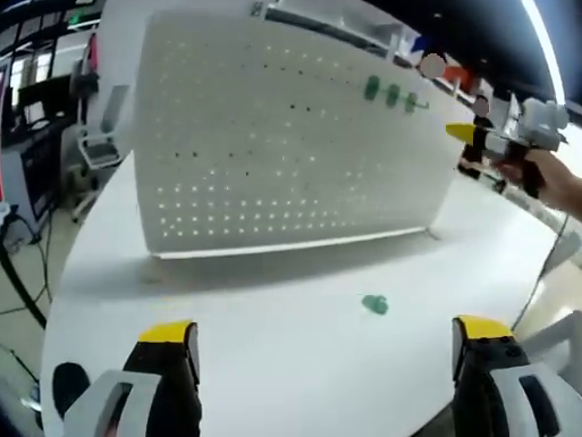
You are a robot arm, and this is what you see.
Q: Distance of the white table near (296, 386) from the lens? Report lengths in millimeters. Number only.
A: 234
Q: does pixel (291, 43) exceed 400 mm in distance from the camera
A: no
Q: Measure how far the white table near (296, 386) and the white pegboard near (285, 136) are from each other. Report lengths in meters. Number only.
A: 0.332
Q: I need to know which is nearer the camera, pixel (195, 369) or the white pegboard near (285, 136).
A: pixel (195, 369)
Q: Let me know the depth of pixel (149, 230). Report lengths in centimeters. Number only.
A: 33.6
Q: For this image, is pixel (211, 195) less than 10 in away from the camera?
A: no
